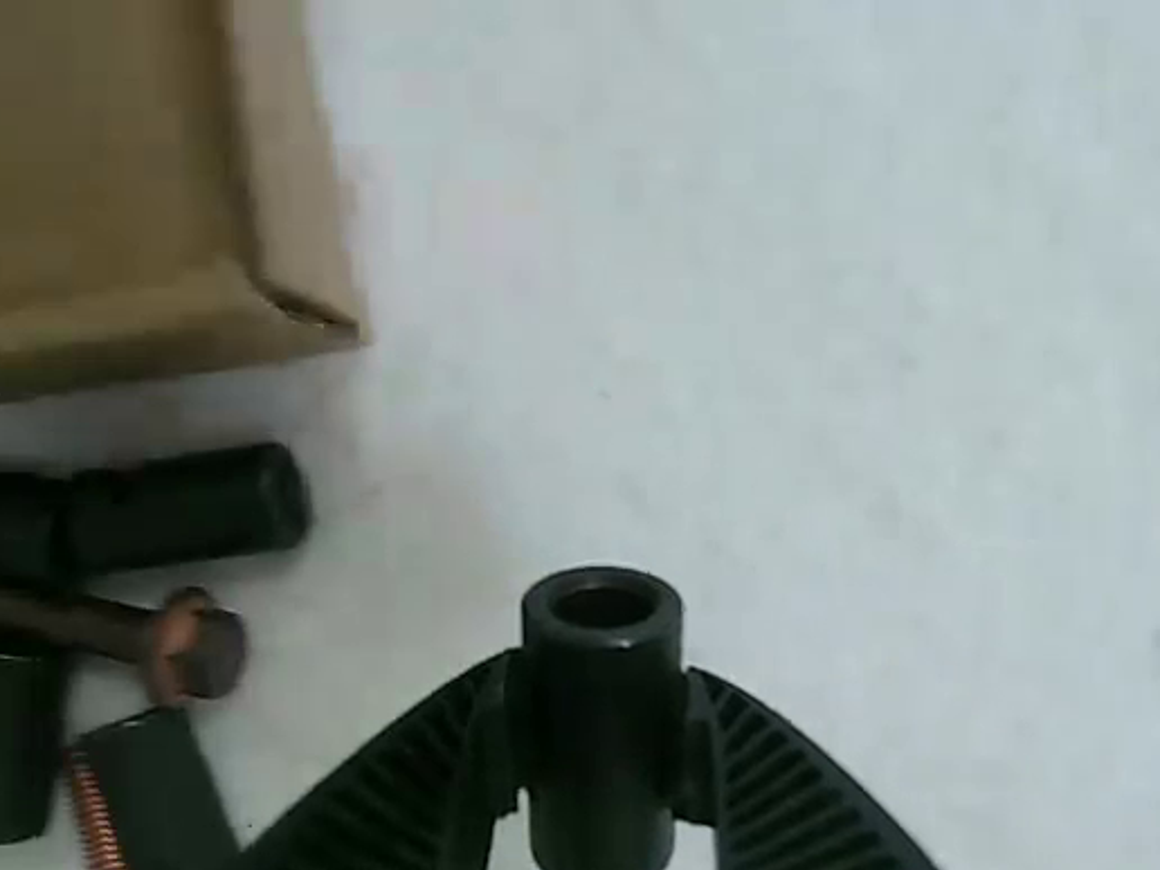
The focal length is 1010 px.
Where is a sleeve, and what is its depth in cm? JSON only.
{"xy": [601, 787], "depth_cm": 12.1}
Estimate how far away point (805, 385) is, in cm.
16.5
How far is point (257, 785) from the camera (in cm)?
18.0
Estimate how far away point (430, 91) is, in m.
0.164
